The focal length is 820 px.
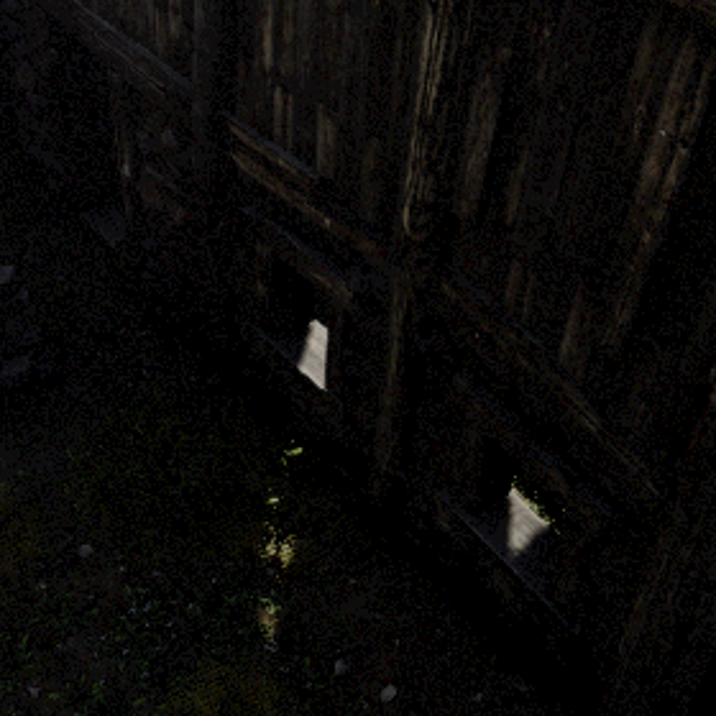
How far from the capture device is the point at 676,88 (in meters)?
3.41

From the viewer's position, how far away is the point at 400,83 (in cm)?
495

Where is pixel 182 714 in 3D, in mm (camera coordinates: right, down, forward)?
(-1071, 2335, 5821)

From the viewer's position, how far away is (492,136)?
4403mm

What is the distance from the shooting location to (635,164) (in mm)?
3780

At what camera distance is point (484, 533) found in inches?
232

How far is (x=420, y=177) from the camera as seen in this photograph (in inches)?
194

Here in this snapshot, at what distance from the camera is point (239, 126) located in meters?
6.47

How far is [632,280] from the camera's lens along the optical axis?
154 inches

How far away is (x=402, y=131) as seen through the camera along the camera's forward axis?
512cm

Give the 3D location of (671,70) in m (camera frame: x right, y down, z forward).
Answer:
(1.42, -1.29, 3.41)
